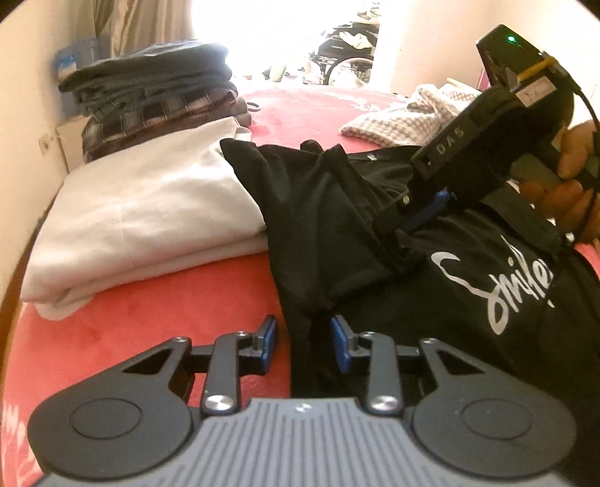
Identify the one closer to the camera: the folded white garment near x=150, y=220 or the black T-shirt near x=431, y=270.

The folded white garment

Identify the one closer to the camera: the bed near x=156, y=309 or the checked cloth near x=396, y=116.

The bed

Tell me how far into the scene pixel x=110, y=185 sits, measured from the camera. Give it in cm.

17.9 cm

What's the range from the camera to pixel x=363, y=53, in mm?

1577 mm

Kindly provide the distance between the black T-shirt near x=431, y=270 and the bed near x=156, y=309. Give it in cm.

18.8 cm

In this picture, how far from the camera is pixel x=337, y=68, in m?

1.716 m

